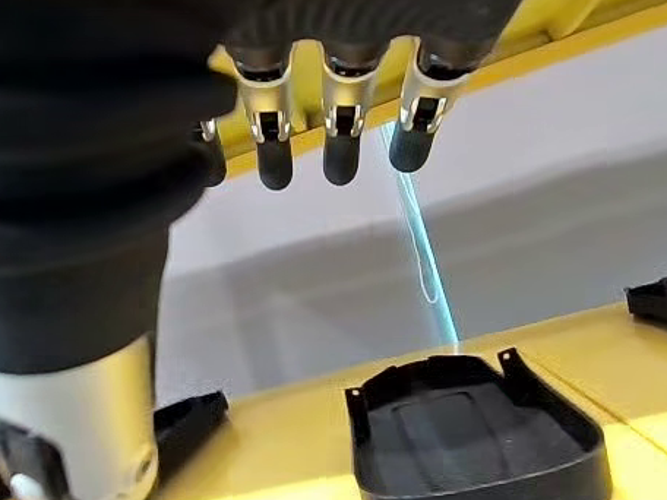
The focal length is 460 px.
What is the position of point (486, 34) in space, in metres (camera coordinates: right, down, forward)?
(0.028, -0.040, 0.089)

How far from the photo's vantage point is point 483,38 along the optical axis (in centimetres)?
9.0

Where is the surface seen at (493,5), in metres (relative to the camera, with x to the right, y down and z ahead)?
(0.026, -0.041, 0.080)

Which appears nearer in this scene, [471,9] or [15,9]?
[15,9]

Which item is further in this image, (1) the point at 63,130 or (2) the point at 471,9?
(2) the point at 471,9

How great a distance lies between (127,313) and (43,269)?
0.046 feet

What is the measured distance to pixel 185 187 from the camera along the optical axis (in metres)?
0.063

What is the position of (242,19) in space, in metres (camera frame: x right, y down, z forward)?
(-0.013, -0.033, 0.066)

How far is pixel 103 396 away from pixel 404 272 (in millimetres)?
747

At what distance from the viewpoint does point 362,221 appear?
79.8 centimetres

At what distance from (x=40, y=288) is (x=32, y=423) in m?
0.024

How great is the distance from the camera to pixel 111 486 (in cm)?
7.5

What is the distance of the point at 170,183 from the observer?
6.1cm

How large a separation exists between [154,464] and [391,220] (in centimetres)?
72.8

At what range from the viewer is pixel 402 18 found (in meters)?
0.080

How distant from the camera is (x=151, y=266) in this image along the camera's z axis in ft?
0.217

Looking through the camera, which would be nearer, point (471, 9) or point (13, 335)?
point (13, 335)

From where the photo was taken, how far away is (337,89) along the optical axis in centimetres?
16.1

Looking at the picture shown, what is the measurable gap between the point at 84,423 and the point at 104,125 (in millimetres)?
46

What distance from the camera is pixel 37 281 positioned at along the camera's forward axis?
0.056 meters
